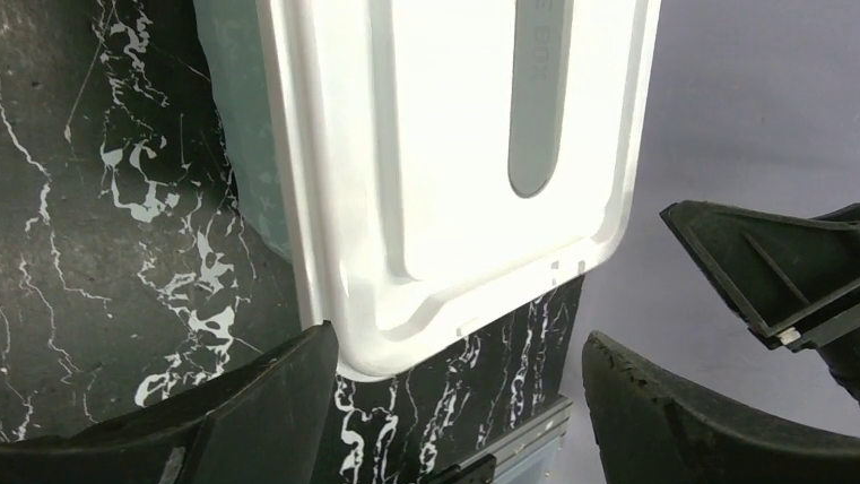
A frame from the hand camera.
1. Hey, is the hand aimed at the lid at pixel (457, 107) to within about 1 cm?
no
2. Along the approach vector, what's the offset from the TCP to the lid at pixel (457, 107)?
About 8.5 cm.
